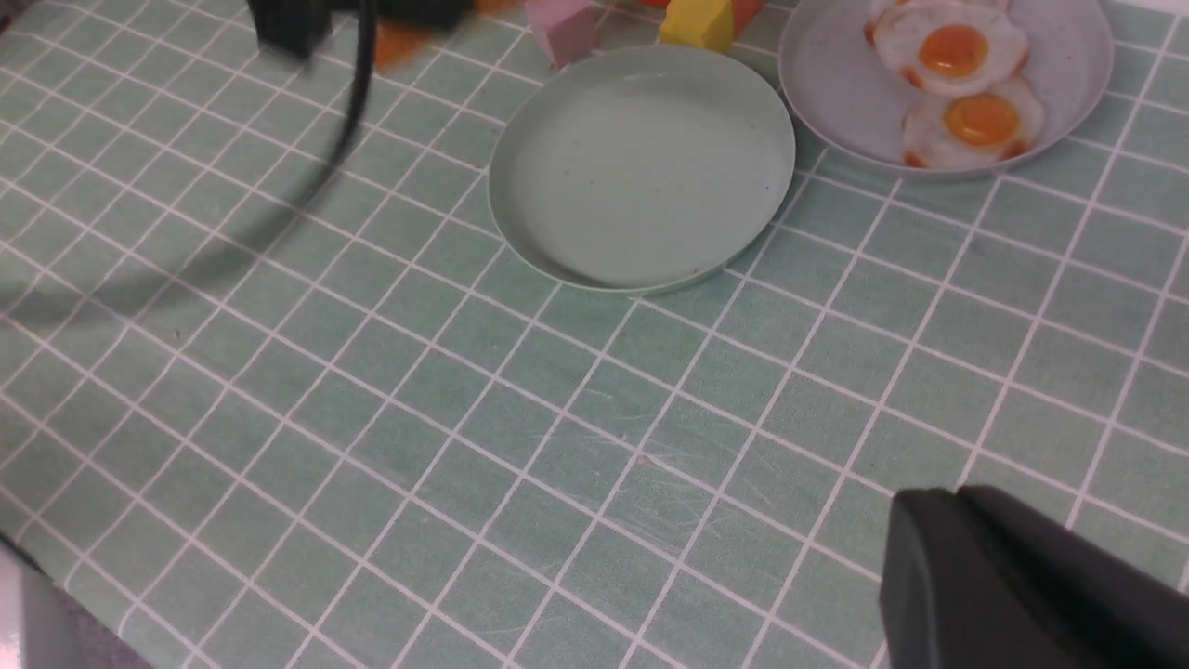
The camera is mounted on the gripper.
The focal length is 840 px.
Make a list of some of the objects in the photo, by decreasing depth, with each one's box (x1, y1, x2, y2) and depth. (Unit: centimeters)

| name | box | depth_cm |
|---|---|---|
| gray plate | [778, 0, 1114, 179] | 53.1 |
| gray plate | [490, 46, 795, 293] | 52.4 |
| fried egg | [873, 0, 1028, 98] | 50.9 |
| fried egg | [903, 75, 1045, 169] | 48.3 |

